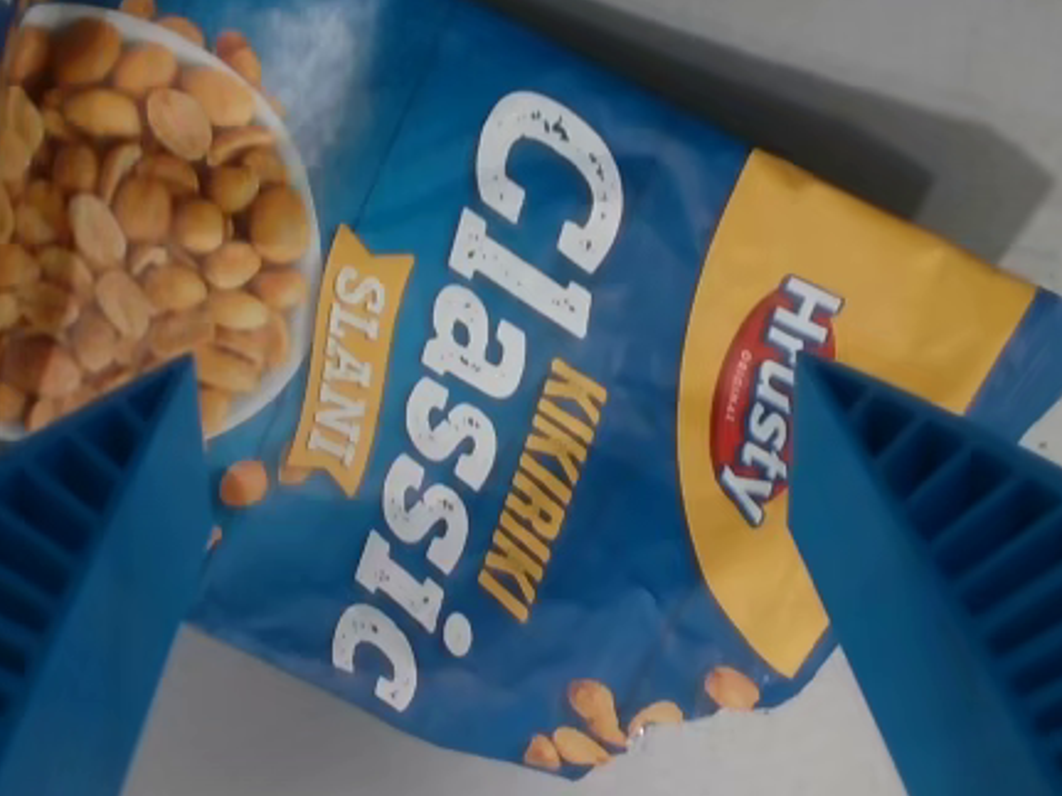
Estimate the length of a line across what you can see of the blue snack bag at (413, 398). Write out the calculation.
Physical span ≈ 13.8 cm
Endpoints: (318, 684), (534, 36)
Apparent span = √((534 - 318)² + (684 - 36)²) = 683 px
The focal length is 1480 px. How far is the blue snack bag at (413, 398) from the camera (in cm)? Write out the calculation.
Depth = focal length · physical span / apparent span = 1480 · 13.8 / 683 = 29.9 cm
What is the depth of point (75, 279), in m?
0.283
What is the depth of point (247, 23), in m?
0.263
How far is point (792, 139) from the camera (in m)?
0.284
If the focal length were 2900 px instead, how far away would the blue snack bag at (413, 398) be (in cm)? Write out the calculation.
Depth = focal length · physical span / apparent span = 2900 · 13.8 / 683 = 58.6 cm
